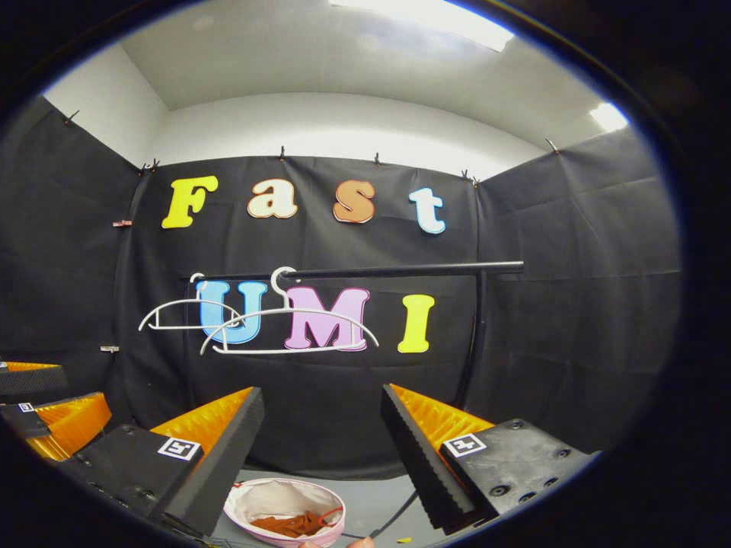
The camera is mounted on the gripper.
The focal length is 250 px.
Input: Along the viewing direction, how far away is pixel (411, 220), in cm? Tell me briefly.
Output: Pixel (411, 220) appears at a camera distance of 116.4 cm.
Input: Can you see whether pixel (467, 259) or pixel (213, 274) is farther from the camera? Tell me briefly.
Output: Looking at pixel (467, 259) and pixel (213, 274), the one further back is pixel (467, 259).
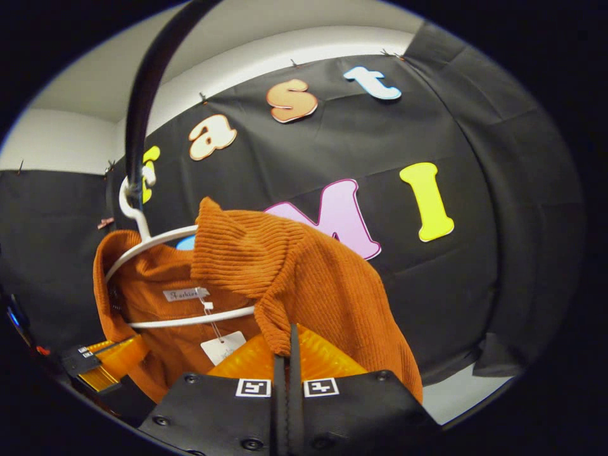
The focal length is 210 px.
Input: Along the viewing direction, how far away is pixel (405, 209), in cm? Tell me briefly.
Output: Pixel (405, 209) appears at a camera distance of 58.9 cm.
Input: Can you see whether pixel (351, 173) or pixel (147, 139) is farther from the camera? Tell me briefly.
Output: Looking at pixel (351, 173) and pixel (147, 139), the one further back is pixel (147, 139).
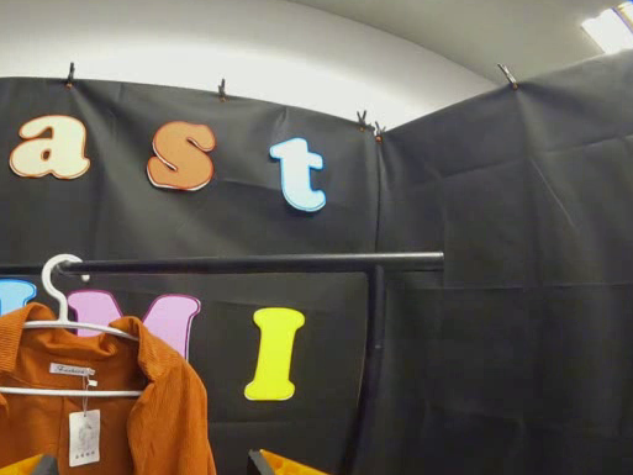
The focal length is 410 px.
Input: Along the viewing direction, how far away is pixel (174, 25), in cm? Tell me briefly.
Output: Pixel (174, 25) appears at a camera distance of 148.0 cm.
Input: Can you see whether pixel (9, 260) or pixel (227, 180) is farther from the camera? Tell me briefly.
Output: Looking at pixel (9, 260) and pixel (227, 180), the one further back is pixel (227, 180).
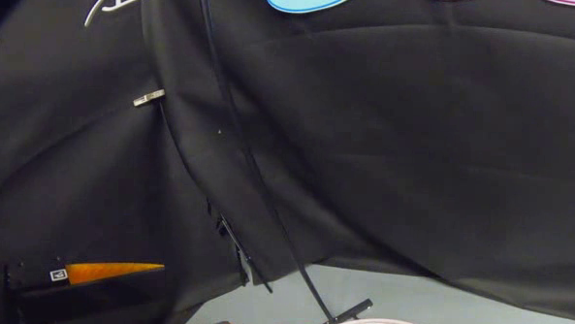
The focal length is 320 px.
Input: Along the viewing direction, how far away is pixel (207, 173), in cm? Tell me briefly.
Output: Pixel (207, 173) appears at a camera distance of 106.9 cm.
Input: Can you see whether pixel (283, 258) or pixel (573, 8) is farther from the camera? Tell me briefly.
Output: Looking at pixel (283, 258) and pixel (573, 8), the one further back is pixel (283, 258).
